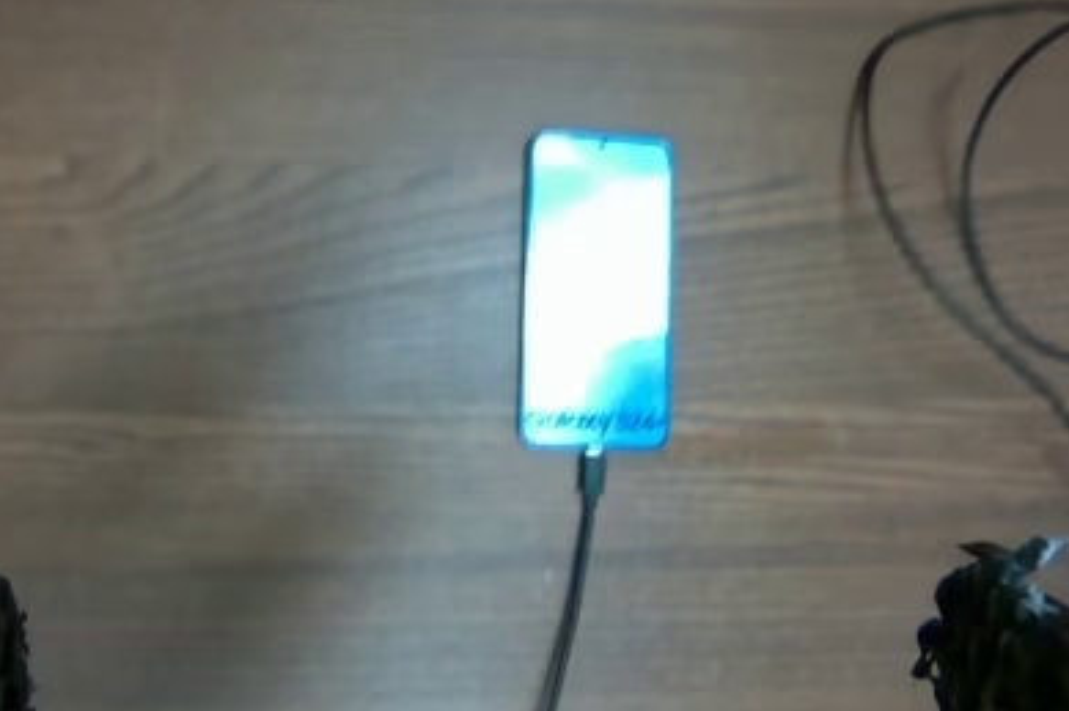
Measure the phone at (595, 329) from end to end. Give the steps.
Actual span ≈ 16.1 cm
Endpoints: (593, 451), (600, 133)
Apparent span = √((600 - 593)² + (451 - 133)²) = 318 px
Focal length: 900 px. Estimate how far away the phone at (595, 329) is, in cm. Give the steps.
Distance from the camera = focal length × actual span / apparent span = 900 × 16.1 / 318 = 45.6 cm
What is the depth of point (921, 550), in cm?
46.9
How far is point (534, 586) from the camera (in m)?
0.44
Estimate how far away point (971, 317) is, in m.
0.48
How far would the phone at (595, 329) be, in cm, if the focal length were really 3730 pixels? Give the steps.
Distance from the camera = focal length × actual span / apparent span = 3730 × 16.1 / 318 = 188.8 cm
